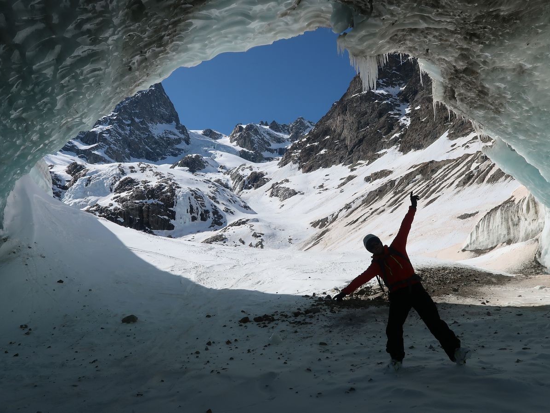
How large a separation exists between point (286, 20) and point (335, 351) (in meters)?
8.07

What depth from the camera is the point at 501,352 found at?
14.8 ft

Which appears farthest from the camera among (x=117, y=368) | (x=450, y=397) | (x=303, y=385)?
(x=117, y=368)

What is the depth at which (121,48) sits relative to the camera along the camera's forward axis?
7645mm

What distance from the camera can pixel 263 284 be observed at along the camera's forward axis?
39.3ft

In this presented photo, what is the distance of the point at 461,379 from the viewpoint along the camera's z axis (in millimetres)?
3731

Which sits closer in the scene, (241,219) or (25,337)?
(25,337)

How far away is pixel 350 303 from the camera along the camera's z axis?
8510mm

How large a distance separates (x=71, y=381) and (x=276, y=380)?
3.08 meters

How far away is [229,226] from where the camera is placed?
72.5 metres

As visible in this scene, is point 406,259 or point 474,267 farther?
point 474,267

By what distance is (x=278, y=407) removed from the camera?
12.2ft

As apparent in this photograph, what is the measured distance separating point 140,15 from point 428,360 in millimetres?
8035

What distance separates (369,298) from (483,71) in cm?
718

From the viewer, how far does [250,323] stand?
7.74 meters

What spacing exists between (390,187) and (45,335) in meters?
53.9

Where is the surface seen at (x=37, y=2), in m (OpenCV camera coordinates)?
(-3.70, -3.18, 5.34)

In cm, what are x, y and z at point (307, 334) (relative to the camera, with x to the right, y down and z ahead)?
(64, 247, 651)

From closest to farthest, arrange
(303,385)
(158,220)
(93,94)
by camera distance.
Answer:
1. (303,385)
2. (93,94)
3. (158,220)

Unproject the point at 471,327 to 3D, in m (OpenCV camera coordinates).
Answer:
(3.50, 2.15, 5.97)

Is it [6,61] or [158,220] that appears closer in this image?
[6,61]

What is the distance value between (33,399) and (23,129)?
19.4 ft

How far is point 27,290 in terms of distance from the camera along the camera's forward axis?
919cm
